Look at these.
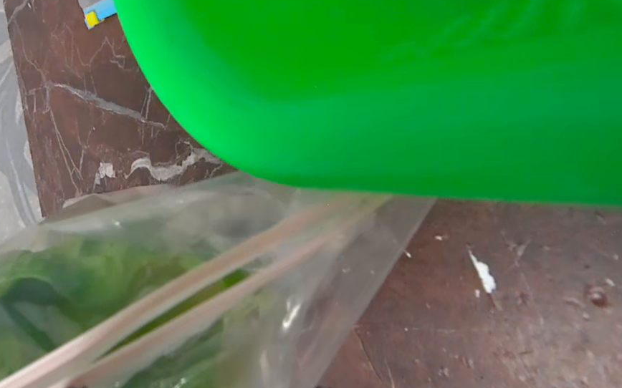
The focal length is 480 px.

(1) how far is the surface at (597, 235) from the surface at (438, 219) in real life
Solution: 45 mm
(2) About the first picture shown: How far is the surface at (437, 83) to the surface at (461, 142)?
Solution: 9 mm
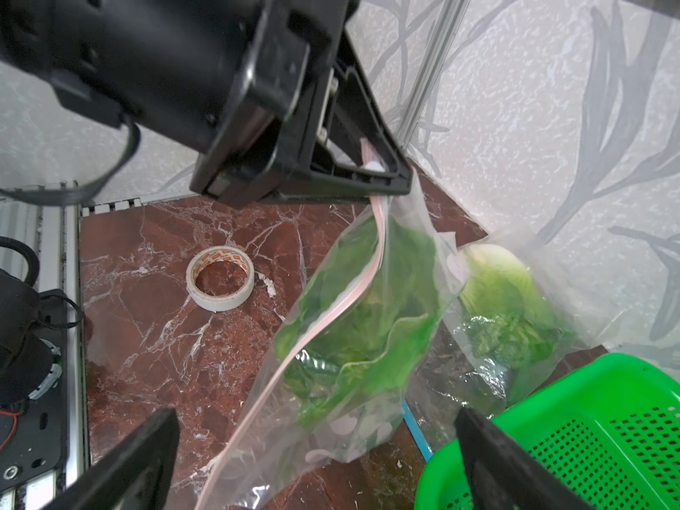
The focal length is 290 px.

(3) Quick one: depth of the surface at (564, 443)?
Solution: 391 mm
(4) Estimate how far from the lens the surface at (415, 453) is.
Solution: 341 mm
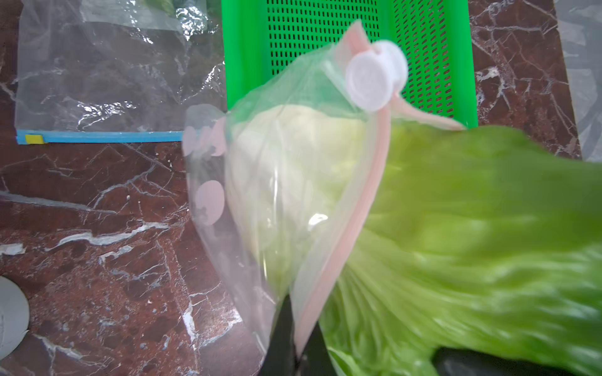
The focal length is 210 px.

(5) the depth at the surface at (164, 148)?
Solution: 264 mm
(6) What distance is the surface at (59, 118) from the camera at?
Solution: 242 mm
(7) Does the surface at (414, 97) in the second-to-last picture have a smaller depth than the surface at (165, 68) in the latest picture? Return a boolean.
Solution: False
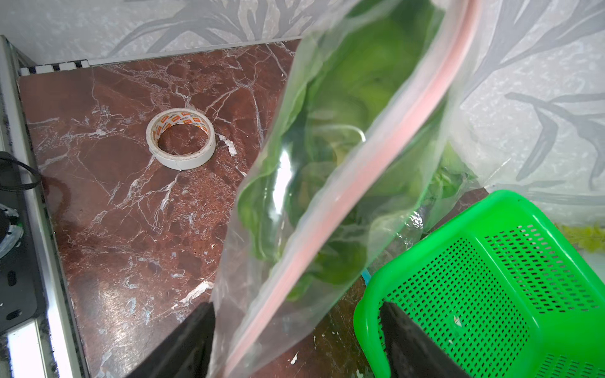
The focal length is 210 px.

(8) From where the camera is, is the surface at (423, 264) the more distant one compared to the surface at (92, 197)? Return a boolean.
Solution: True
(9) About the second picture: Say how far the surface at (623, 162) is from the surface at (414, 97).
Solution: 408 mm
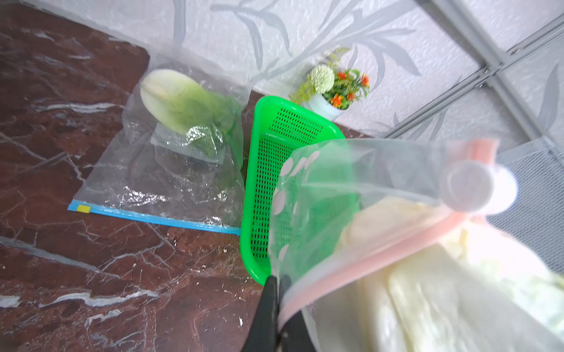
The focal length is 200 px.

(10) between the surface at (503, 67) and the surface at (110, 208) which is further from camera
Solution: The surface at (503, 67)
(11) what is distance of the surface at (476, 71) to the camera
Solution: 607 mm
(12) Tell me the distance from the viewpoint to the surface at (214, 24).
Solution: 458 mm
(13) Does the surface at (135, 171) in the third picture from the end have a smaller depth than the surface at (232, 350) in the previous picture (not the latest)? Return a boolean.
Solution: False
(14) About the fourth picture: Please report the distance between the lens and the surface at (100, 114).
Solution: 326 mm
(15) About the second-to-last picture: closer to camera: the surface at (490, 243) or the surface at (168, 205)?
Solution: The surface at (168, 205)
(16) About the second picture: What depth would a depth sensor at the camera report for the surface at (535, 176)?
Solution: 571 mm
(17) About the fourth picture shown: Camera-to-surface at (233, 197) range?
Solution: 325 mm
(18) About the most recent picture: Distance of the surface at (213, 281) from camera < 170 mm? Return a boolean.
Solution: False
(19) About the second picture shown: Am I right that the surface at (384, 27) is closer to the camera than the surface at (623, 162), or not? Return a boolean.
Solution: False
